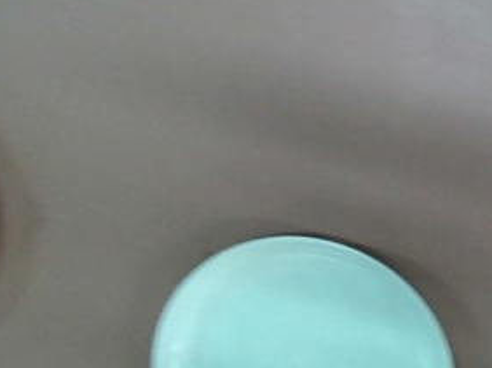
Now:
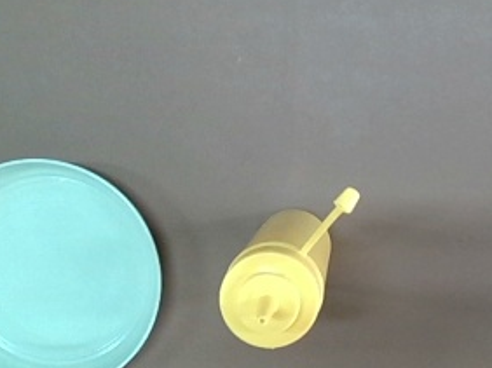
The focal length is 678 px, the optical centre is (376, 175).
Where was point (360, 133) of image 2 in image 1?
out of view
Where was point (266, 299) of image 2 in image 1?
out of view
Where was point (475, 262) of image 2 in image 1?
out of view
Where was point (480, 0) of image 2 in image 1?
out of view
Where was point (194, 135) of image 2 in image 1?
out of view
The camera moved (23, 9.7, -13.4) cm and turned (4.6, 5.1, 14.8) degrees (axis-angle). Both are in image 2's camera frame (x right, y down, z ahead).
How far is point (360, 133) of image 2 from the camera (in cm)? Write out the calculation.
Match in image 1: out of view, so can't triangulate
Estimated depth: about 56.5 cm
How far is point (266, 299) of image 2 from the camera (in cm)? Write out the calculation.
Match in image 1: out of view, so can't triangulate
Estimated depth: about 40.9 cm
